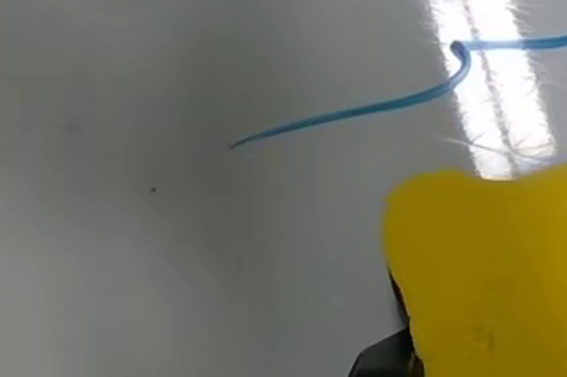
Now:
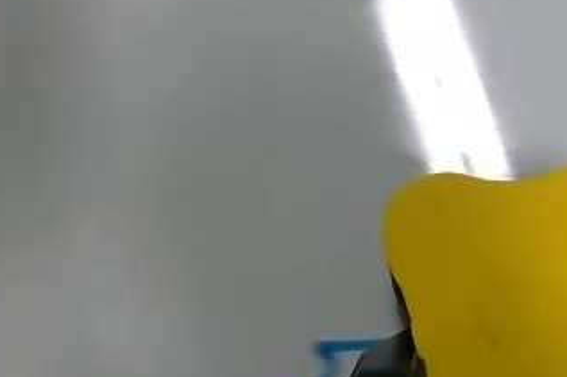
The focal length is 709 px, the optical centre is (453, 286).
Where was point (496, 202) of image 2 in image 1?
moved
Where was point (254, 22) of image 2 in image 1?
out of view
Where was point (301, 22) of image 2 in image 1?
out of view
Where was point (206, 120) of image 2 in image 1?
out of view
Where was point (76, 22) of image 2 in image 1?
out of view
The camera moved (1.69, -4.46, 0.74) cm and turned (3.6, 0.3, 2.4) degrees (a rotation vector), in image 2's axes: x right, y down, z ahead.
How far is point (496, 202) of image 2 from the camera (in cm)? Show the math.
Same point in image 1: it moved, so can't triangulate
Estimated depth ≈ 9.3 cm
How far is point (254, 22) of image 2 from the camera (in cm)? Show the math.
Same point in image 1: out of view, so can't triangulate
Estimated depth ≈ 12.4 cm
